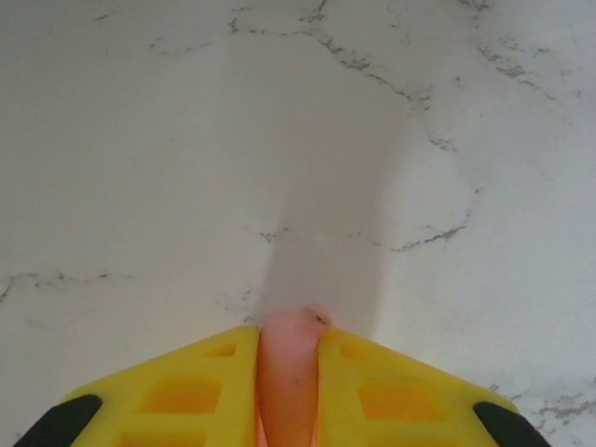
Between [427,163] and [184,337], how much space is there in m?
0.07

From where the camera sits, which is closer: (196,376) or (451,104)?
(196,376)

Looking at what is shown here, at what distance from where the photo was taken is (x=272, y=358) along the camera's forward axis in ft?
0.28

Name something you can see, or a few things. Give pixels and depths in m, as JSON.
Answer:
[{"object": "pink pig figurine", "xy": [288, 399], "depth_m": 0.083}, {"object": "veined white marble tabletop", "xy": [144, 107], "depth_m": 0.104}]

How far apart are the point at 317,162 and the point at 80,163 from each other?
0.179 feet

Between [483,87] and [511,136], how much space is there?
14 millimetres

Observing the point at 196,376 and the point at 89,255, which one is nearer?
the point at 196,376

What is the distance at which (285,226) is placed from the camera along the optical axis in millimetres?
107

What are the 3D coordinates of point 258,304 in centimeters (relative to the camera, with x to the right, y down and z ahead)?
(-0.9, 1.8, 10.5)

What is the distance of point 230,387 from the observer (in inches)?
2.67

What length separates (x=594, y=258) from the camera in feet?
0.38

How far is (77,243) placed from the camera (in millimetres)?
100

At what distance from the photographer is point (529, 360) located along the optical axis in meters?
0.11

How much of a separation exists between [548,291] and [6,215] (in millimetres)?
129

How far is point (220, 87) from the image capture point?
10.7cm

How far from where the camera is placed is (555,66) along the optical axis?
0.391ft

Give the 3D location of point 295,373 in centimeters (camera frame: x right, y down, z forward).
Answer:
(0.0, 2.7, 8.4)
